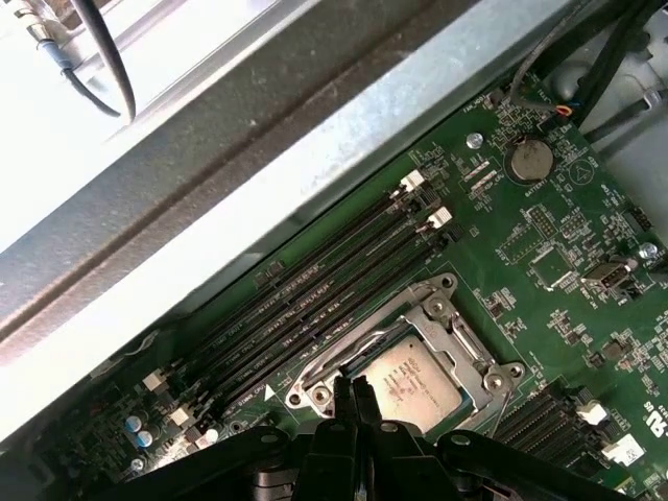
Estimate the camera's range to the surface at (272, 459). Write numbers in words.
Four inches.
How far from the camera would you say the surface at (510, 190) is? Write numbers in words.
Eight inches.
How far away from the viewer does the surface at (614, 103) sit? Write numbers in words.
Nine inches.
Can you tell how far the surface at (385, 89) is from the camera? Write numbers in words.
Two inches.
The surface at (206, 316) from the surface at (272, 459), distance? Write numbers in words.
Five inches.
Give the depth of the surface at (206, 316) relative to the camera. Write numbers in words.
Eight inches.
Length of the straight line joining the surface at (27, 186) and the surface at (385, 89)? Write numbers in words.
Ten inches.
